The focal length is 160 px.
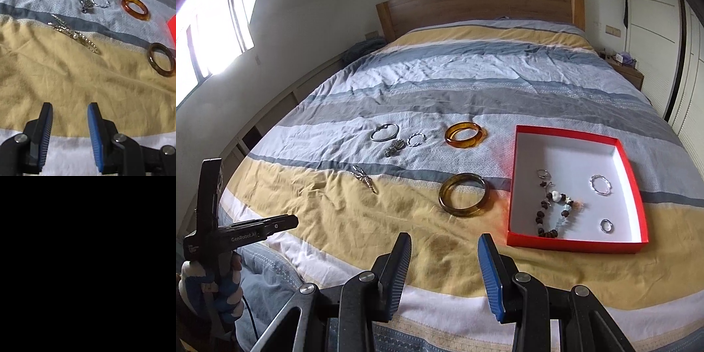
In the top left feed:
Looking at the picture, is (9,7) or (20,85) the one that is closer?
(20,85)

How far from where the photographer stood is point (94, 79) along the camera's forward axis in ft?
0.74

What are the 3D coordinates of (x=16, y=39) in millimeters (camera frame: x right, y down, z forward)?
(-101, -66, 208)

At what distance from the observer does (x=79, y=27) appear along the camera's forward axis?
0.849 ft

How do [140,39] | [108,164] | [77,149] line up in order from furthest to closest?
[140,39]
[77,149]
[108,164]

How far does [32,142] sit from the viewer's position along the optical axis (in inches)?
3.04

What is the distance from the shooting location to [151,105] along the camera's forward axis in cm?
24.9

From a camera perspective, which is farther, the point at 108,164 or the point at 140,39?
the point at 140,39

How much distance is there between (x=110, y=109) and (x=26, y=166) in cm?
16.0

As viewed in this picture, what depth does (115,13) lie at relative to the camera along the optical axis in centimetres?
31.2

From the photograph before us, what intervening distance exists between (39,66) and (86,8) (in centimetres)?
15.9

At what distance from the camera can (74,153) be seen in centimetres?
18.1

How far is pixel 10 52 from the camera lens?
0.640 ft

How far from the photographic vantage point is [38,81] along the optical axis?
19.7 centimetres

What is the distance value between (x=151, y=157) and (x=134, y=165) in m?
0.01

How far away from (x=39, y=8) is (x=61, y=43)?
8.2 centimetres

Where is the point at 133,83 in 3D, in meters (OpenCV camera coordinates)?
(0.073, -0.006, 0.253)

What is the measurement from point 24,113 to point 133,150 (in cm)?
13.8

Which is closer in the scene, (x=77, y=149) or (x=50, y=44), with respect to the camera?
(x=77, y=149)

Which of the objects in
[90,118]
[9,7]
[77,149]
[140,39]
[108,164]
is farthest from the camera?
[140,39]

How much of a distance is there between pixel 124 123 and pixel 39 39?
16.8 cm

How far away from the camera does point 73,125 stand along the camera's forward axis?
194 millimetres

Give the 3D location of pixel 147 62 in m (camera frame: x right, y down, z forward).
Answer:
(0.112, -0.045, 0.293)
